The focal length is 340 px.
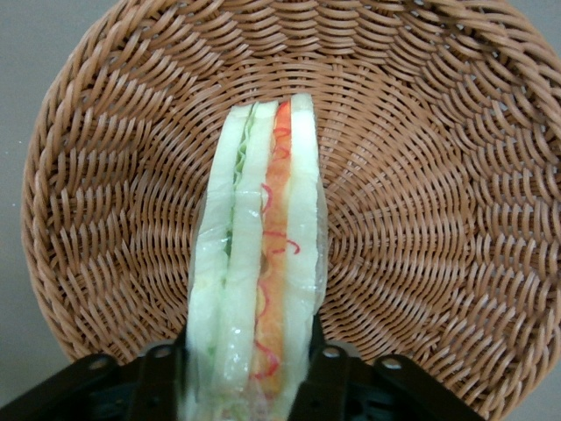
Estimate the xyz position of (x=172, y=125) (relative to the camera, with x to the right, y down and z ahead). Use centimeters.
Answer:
(-6.7, -5.4, 20.5)

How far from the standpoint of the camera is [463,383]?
201mm

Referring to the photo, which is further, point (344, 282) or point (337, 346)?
point (344, 282)

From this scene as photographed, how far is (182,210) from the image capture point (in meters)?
0.217

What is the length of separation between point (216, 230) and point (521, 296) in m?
0.171

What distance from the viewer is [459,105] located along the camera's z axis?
181 mm

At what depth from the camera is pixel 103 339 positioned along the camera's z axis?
20.7 cm

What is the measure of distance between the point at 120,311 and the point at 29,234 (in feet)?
0.235

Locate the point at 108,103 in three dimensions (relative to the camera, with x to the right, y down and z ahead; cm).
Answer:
(-9.1, -5.8, 17.5)

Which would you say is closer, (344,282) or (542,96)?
(542,96)

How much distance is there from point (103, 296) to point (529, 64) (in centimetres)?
25.4

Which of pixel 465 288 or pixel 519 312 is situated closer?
pixel 519 312

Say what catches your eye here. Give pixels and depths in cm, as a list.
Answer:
- basket (420, 220): 20.6 cm

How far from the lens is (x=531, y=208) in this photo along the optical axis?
179mm

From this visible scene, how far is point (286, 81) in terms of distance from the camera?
0.644 feet

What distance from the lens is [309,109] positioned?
16.2 cm

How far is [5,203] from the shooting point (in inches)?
9.22

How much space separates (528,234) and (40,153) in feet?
0.848
